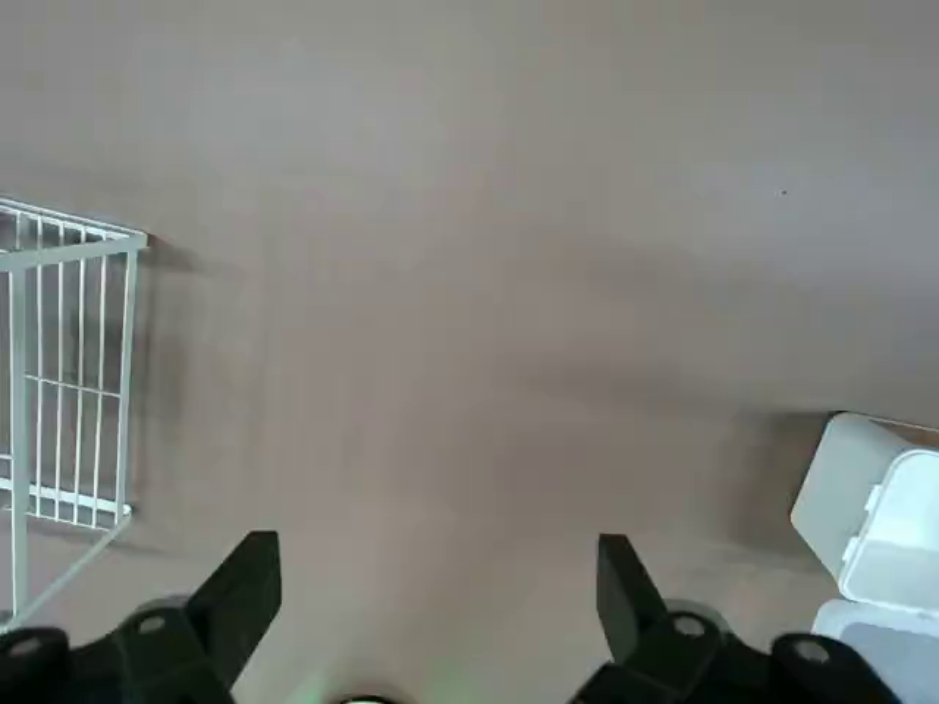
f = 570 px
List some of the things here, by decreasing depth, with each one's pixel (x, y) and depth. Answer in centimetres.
1. white wire rack: [66, 317]; 54.9 cm
2. white plastic container: [867, 502]; 46.9 cm

